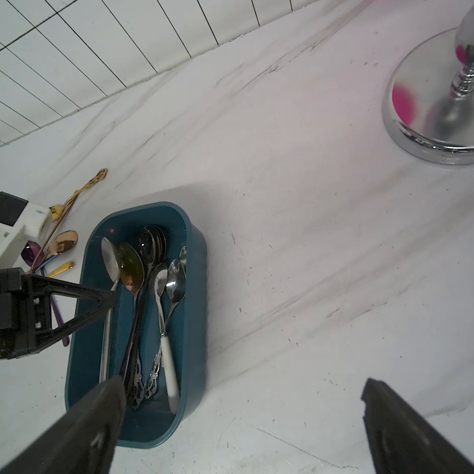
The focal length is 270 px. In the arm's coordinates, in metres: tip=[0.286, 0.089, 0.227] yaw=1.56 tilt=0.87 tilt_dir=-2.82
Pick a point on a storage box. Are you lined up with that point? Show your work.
Storage box: pixel (195, 317)
Where the gripper would land if it went straight down: (316, 363)
Gap right in the image ≈ -0.122 m
Gap up in the image ≈ 0.042 m
Image right, in the arm's axes = (cos(yaw), sin(yaw)) = (cos(1.56), sin(1.56)) = (0.011, 1.000)
Image up, in the arm's axes = (-sin(yaw), cos(yaw)) = (-1.000, 0.011)
Move = gap right * image right + gap up * image up = -0.122 * (0.011, 1.000) + 0.042 * (-1.000, 0.011) = (-0.043, -0.122) m
New position = tip + move = (0.286, 0.089) + (-0.043, -0.122) = (0.243, -0.033) m
Length of the move = sqrt((-0.043)^2 + (-0.122)^2) = 0.129 m
Lined up (within 0.02 m)? 0.129 >= 0.02, so no
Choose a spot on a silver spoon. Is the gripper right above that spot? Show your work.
Silver spoon: pixel (110, 258)
Where the gripper would land if it went straight down: (316, 363)
Gap right in the image ≈ -0.258 m
Gap up in the image ≈ 0.117 m
Image right, in the arm's axes = (cos(yaw), sin(yaw)) = (cos(1.56), sin(1.56)) = (0.011, 1.000)
Image up, in the arm's axes = (-sin(yaw), cos(yaw)) = (-1.000, 0.011)
Move = gap right * image right + gap up * image up = -0.258 * (0.011, 1.000) + 0.117 * (-1.000, 0.011) = (-0.120, -0.257) m
New position = tip + move = (0.286, 0.089) + (-0.120, -0.257) = (0.166, -0.168) m
Length of the move = sqrt((-0.120)^2 + (-0.257)^2) = 0.284 m
Lined up (within 0.02 m)? 0.284 >= 0.02, so no
